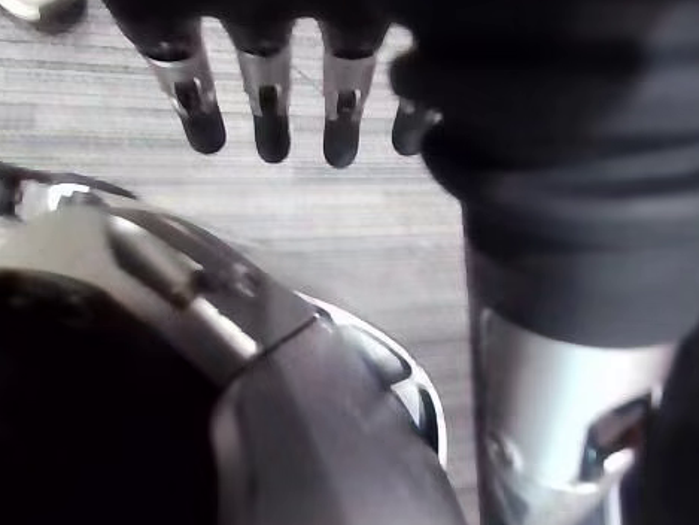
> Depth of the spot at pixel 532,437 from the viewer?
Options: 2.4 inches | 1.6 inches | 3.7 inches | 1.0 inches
3.7 inches
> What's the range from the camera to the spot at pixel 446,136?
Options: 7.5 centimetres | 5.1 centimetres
7.5 centimetres
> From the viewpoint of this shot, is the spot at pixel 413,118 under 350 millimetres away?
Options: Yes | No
Yes
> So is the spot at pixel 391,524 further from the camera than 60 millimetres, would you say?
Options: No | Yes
Yes
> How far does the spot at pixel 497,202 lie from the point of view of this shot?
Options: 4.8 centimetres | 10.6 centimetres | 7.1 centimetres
7.1 centimetres
